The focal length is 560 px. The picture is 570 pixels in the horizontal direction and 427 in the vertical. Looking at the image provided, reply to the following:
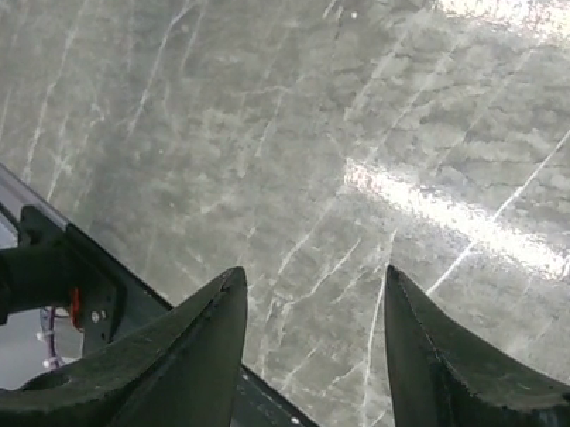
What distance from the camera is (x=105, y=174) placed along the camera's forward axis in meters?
0.525

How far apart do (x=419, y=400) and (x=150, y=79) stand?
0.424 metres

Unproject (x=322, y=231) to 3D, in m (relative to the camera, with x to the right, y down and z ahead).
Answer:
(0.024, 0.011, 0.350)

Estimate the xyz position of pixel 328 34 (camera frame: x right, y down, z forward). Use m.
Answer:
(0.026, -0.108, 0.333)

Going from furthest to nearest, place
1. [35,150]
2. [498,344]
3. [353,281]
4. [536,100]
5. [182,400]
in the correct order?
[35,150] > [353,281] > [498,344] > [536,100] > [182,400]

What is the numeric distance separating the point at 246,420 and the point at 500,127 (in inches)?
11.03

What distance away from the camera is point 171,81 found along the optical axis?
442mm

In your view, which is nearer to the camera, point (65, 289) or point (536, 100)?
point (536, 100)

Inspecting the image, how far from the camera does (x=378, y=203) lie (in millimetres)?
318

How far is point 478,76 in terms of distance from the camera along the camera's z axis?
0.270 m

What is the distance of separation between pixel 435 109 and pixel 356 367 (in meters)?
0.164

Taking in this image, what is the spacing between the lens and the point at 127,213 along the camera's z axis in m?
0.505

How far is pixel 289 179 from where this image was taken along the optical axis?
14.36 inches

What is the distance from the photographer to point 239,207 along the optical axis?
0.402 metres

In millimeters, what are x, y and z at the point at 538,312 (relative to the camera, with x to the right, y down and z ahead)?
(123, 48, 260)

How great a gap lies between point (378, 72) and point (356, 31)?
0.030 m

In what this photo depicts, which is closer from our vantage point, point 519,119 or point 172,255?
point 519,119

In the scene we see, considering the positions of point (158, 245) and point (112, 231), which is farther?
point (112, 231)

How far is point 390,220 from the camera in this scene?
31.4cm

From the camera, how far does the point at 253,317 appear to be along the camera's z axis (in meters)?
0.402

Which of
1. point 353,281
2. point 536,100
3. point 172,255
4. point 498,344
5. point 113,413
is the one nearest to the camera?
point 113,413

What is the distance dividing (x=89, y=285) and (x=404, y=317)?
482mm

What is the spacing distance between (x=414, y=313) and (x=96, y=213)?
48.1 cm
